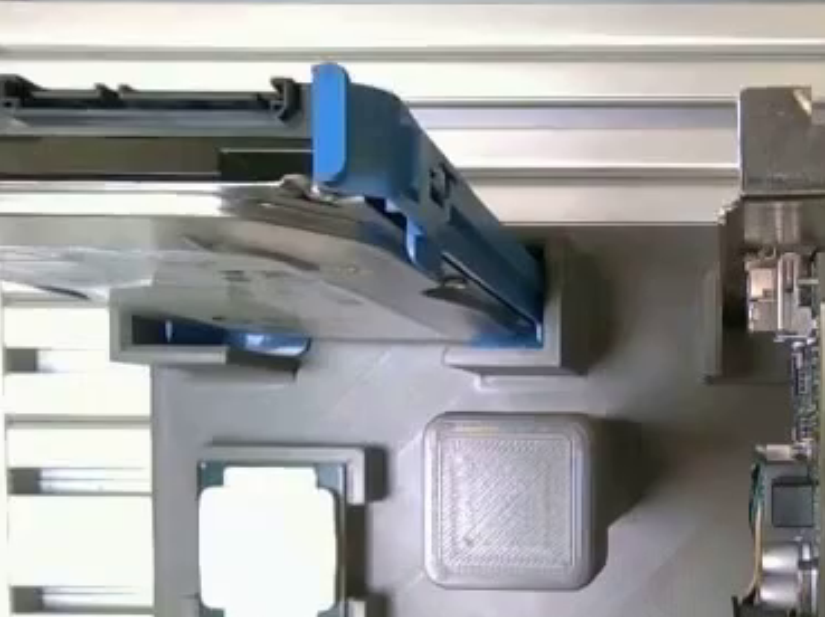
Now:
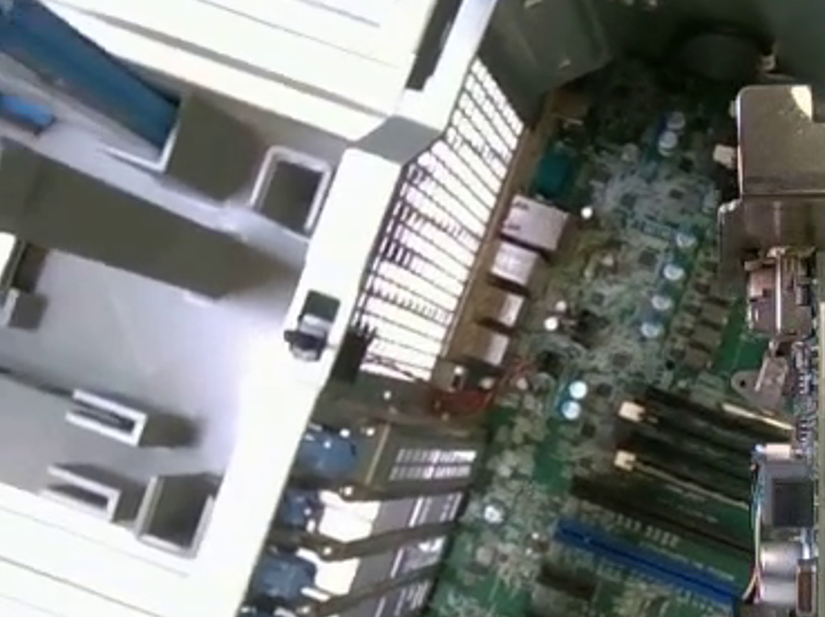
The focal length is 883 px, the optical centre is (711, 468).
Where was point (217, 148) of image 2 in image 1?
[580, 300]
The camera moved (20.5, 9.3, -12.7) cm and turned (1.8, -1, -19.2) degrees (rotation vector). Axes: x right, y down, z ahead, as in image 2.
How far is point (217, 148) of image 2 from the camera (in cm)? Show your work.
In image 1: (580, 300)
Lens distortion: small
With the camera's turn undone = (580, 300) rotated by (-1.8, 1, 19.2) degrees = (654, 298)
Disparity in x = 654 - 217 = 437 px
Pixels from centre = 654 - 711 = -57 px
Depth = (focal length * move right - pixels from centre * move ahead) / disparity = (883 * 20.5 - (-57) * (-12.7)) / 437 = (18101.5 - 723.9) / 437 = 17377.6 / 437 = 39.8 cm
